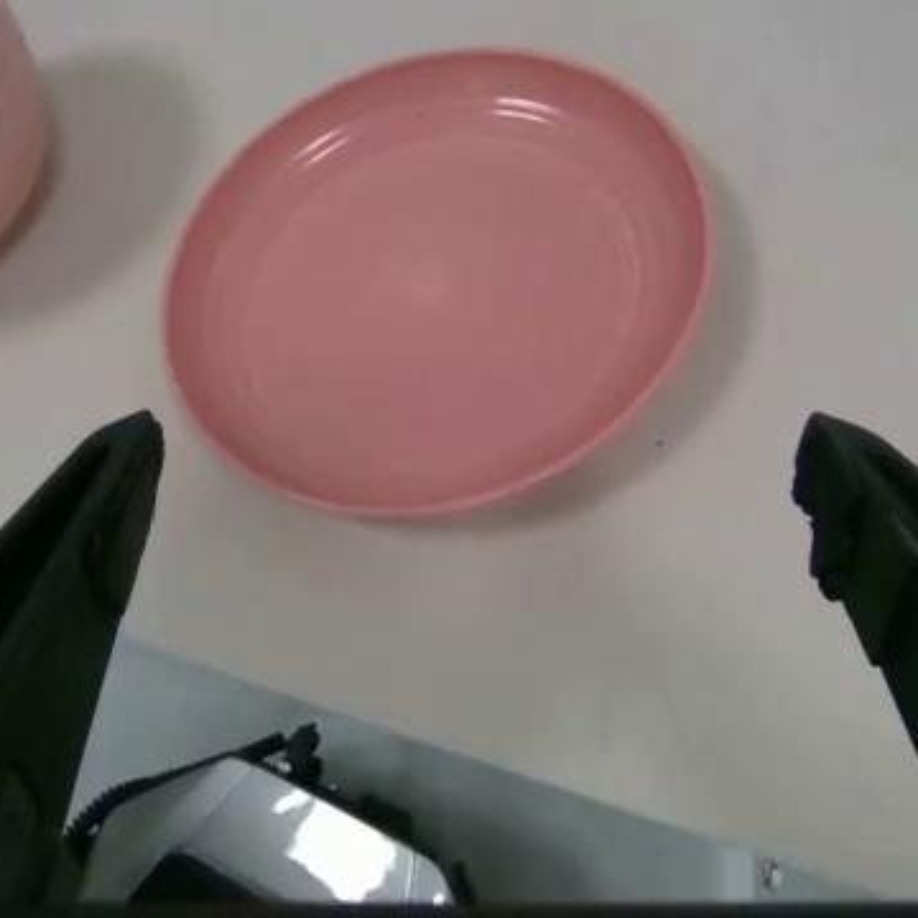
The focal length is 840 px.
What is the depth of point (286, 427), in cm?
25.6
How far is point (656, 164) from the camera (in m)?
0.24
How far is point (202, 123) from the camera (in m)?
0.32
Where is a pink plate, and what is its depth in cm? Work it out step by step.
Location: (439, 271)
Endpoints: (179, 386), (700, 177)
Span in the image = sqrt((700 - 179)^2 + (386 - 177)^2) = 561 px
Physical span: about 16.3 cm
Depth = focal length * physical span / span in the image = 840 * 16.3 / 561 = 24.4 cm
